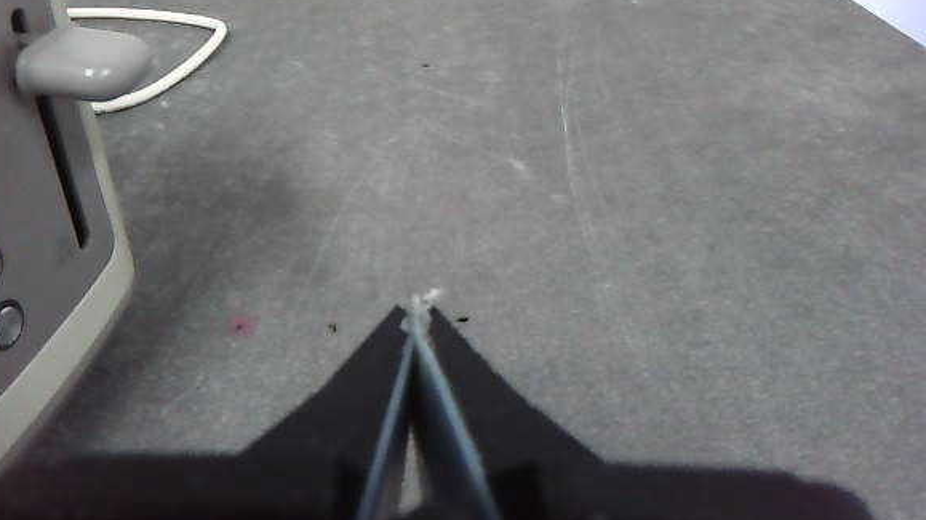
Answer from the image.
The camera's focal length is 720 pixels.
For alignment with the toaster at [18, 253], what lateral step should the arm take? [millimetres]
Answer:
Left: 114 mm
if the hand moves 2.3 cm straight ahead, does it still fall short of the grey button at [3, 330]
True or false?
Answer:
True
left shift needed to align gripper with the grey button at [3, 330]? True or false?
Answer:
True
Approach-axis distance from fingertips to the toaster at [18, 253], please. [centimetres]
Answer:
6.6 cm
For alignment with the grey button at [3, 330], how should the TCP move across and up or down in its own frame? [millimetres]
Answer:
Left: 116 mm and down: 38 mm
